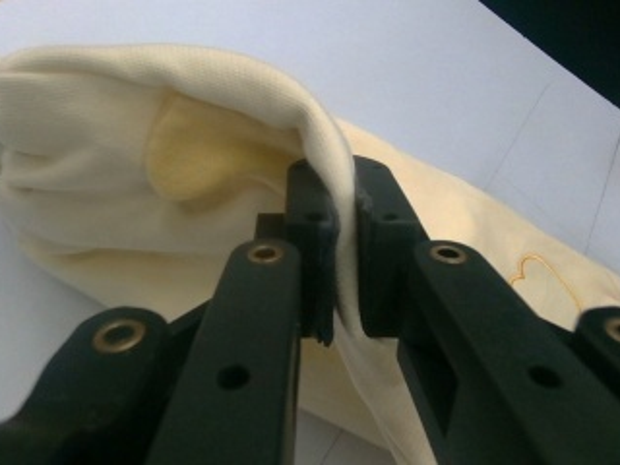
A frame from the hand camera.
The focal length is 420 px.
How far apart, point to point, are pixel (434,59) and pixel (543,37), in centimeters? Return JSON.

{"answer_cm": 61.5}

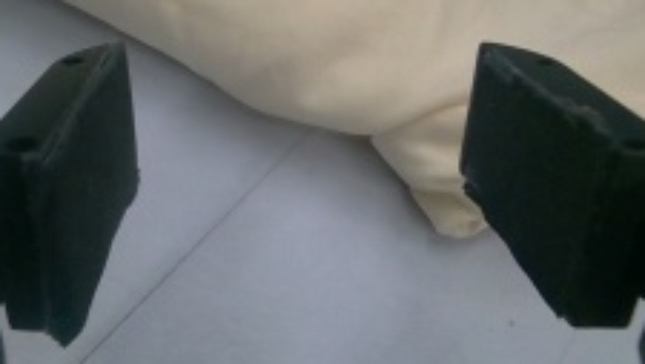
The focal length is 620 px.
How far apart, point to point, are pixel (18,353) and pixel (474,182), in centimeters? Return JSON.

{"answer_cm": 10.4}

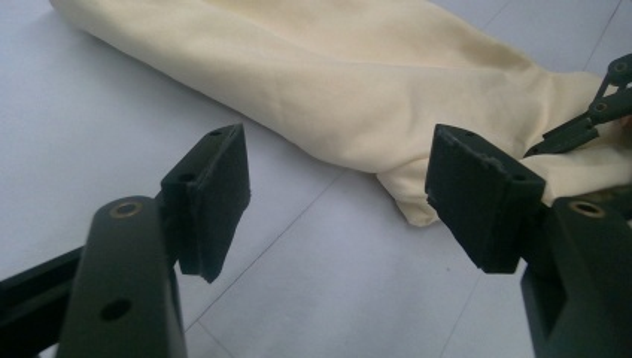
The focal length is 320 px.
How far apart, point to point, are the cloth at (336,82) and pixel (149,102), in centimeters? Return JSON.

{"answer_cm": 10.4}

